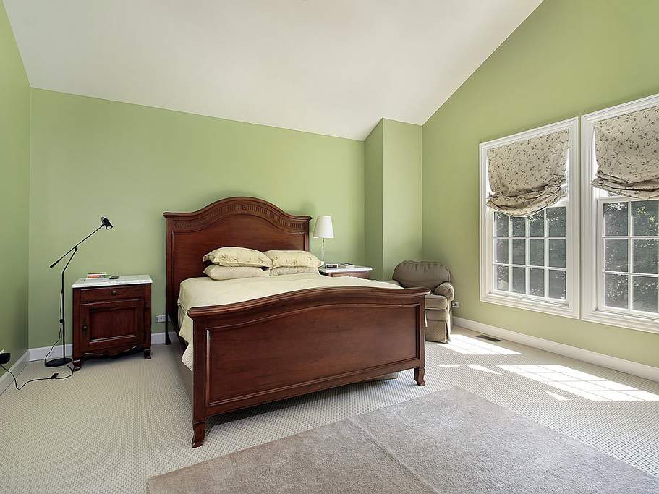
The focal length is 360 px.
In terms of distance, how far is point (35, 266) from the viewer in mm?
3460

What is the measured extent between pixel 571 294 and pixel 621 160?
1.25m

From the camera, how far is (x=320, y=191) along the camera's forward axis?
15.7 ft

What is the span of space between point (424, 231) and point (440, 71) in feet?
6.53

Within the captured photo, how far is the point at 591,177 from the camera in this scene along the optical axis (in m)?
3.18

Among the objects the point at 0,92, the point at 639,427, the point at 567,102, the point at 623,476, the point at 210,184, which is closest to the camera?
the point at 623,476

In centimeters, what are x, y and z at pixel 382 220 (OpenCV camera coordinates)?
(69, -34, 468)

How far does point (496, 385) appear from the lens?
2.73 meters

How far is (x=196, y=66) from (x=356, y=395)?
333cm

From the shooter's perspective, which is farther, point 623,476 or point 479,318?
point 479,318

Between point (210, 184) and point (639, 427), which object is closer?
point (639, 427)

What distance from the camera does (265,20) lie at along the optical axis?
3247 millimetres

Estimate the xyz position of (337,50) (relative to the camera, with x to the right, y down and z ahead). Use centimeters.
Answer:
(8, -198, 367)

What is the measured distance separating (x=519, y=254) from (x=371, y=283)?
195 cm

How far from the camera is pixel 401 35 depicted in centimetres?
362

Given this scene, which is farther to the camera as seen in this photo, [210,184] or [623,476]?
[210,184]

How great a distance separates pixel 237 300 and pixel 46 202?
2535 mm

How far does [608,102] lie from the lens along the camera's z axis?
3036 mm

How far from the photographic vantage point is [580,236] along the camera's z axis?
326cm

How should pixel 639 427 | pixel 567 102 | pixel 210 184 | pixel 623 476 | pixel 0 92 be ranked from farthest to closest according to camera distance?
pixel 210 184 → pixel 567 102 → pixel 0 92 → pixel 639 427 → pixel 623 476

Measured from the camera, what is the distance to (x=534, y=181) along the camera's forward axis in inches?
142

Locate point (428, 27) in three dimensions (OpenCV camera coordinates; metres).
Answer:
(0.98, -2.17, 3.56)

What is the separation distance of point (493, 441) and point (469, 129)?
351cm
